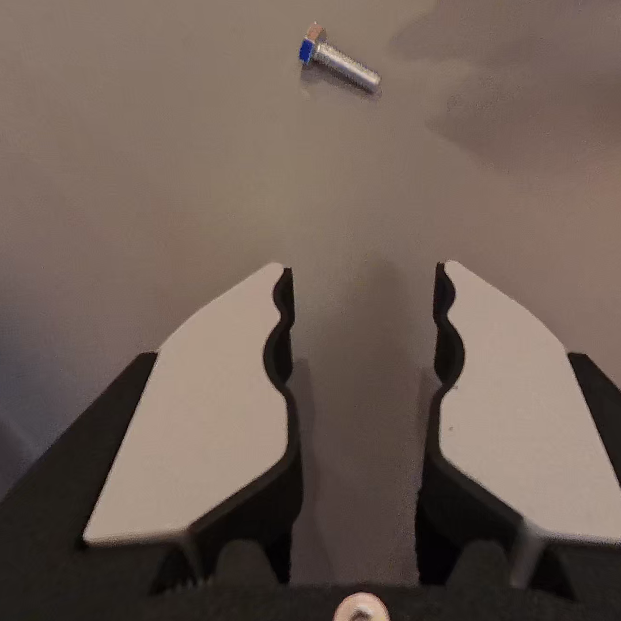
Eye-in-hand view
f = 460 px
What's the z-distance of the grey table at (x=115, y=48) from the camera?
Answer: The depth is 8.7 inches.
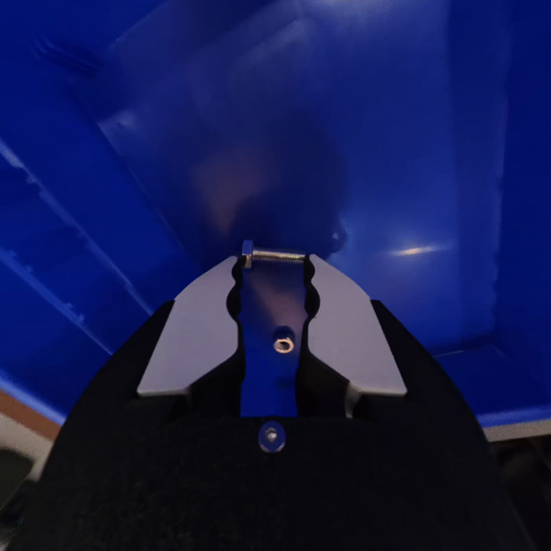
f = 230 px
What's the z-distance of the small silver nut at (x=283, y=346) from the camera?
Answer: The depth is 7.6 inches.
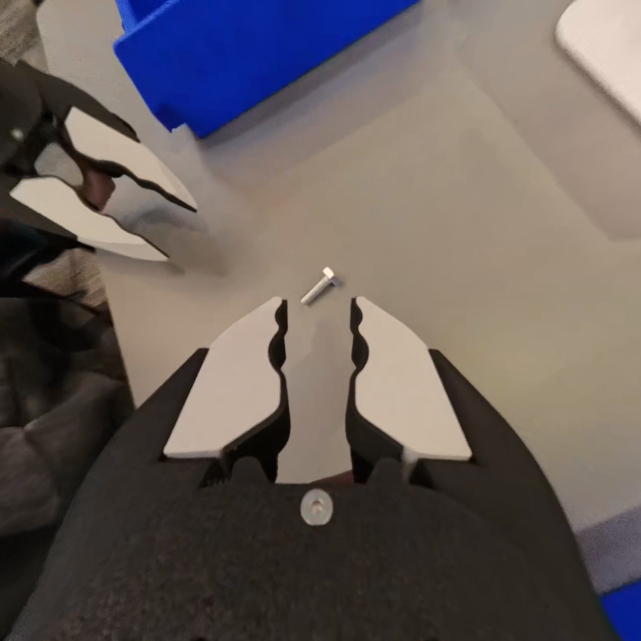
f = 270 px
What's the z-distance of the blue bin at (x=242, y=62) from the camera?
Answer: The depth is 9.6 inches.
